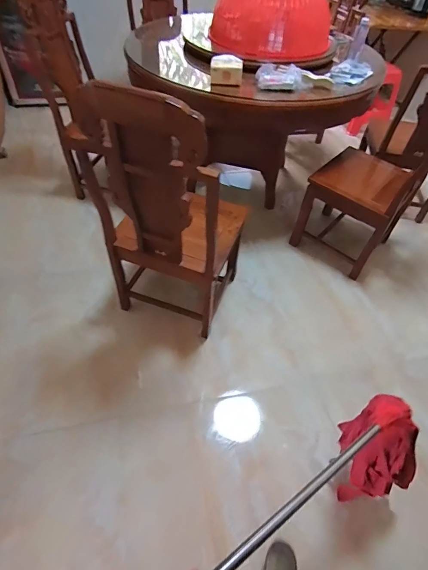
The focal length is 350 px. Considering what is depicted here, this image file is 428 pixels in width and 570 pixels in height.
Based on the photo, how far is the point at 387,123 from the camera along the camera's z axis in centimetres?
203.8

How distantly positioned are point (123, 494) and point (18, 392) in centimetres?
58.6

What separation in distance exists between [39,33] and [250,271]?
4.946 feet

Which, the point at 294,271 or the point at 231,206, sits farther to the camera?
the point at 294,271

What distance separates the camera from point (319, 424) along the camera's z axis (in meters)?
1.352

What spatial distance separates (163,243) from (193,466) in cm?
80.6

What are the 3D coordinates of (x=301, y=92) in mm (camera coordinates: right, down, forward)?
(376, -835, 1494)

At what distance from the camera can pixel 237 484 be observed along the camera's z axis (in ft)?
4.010

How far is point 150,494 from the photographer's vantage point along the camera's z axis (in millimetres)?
1169

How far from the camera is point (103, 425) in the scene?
1.345 metres

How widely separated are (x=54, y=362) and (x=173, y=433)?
594 mm

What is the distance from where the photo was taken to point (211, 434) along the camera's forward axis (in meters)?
1.296

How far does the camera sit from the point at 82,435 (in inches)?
51.95

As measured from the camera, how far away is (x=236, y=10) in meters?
1.648

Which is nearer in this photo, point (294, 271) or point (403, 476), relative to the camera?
point (403, 476)

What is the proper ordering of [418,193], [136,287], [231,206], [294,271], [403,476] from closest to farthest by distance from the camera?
1. [403,476]
2. [231,206]
3. [136,287]
4. [294,271]
5. [418,193]

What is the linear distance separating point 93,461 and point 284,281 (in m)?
1.212

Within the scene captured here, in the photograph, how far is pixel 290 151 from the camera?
2.736 meters

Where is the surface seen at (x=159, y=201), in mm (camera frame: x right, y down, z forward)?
(-179, -271, 1128)

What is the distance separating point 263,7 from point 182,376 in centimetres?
178.7

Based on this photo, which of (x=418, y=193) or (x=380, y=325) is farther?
(x=418, y=193)

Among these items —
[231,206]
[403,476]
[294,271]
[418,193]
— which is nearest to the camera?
[403,476]

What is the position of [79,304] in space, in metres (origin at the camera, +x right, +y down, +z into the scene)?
(-0.630, 0.092, 1.621)
